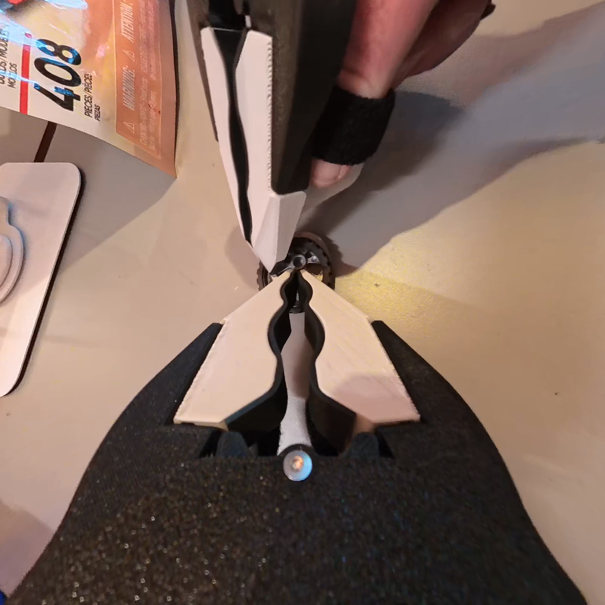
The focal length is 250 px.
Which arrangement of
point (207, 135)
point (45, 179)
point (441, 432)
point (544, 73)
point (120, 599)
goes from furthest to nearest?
point (45, 179) > point (207, 135) > point (544, 73) > point (441, 432) > point (120, 599)

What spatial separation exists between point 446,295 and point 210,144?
0.655 feet

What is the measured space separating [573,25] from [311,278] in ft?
0.612

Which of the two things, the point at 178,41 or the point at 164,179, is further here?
the point at 178,41

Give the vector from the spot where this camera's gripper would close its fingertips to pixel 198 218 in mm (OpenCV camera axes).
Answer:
(-78, -48, 38)

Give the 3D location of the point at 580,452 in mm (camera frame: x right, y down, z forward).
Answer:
(114, 62, 105)

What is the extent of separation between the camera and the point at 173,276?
0.619 ft

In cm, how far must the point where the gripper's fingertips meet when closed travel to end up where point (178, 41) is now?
25.8

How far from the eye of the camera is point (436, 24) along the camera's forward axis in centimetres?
9.0

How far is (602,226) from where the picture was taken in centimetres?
11.4

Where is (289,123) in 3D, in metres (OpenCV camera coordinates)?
(-0.004, -0.050, 0.071)

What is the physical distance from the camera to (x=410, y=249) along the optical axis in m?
0.139

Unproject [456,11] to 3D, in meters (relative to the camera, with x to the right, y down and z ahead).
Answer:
(0.054, -0.102, 0.089)

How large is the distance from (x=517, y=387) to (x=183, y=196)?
24.1cm

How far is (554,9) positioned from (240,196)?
0.633 ft

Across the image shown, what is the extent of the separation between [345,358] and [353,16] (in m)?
0.086

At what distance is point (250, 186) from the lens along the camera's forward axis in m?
0.107

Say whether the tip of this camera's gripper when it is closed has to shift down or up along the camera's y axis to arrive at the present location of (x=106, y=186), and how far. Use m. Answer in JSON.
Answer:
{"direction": "up", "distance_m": 0.089}

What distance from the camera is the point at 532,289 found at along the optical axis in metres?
0.119

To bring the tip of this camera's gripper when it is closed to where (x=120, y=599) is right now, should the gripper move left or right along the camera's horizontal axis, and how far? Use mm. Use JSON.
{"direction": "left", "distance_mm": 26}

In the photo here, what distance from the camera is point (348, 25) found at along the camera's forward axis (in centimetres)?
5.8

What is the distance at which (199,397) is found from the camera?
6.9 cm

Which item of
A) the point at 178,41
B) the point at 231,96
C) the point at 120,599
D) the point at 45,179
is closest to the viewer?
the point at 120,599

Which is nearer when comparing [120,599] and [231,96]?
[120,599]

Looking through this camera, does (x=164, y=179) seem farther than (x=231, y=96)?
Yes

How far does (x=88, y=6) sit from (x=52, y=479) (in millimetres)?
344

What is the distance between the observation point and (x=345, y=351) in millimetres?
83
